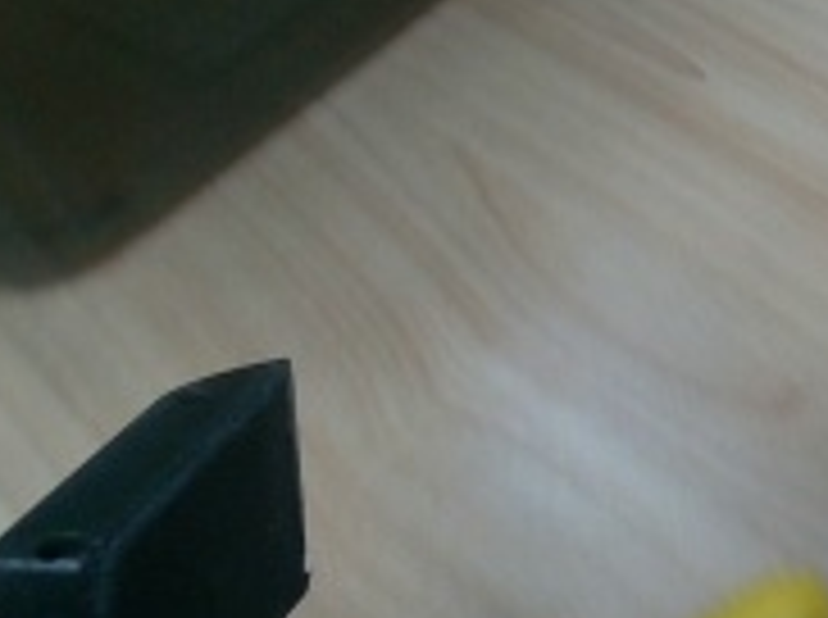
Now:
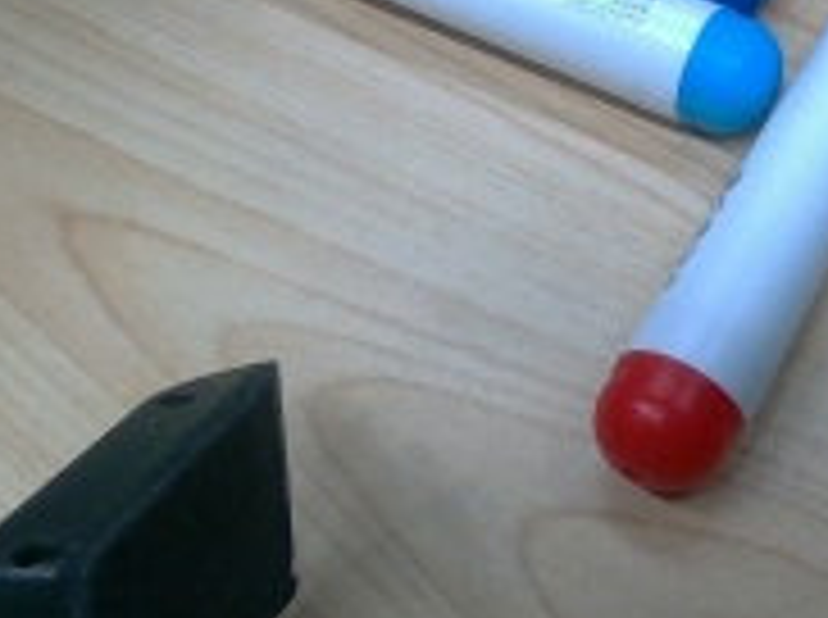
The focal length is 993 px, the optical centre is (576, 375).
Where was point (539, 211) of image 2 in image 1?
out of view
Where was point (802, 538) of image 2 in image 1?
out of view
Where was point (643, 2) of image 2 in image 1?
out of view
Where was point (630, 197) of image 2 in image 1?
out of view
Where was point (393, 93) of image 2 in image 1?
out of view
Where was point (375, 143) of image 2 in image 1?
out of view
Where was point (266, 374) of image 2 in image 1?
on the gripper
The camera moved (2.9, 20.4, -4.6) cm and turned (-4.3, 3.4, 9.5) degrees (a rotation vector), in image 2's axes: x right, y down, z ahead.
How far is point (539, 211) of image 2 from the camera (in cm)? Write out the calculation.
In image 1: out of view, so can't triangulate
Estimated depth ≈ 12.7 cm
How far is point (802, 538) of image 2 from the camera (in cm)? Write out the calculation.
In image 1: out of view, so can't triangulate
Estimated depth ≈ 10.5 cm
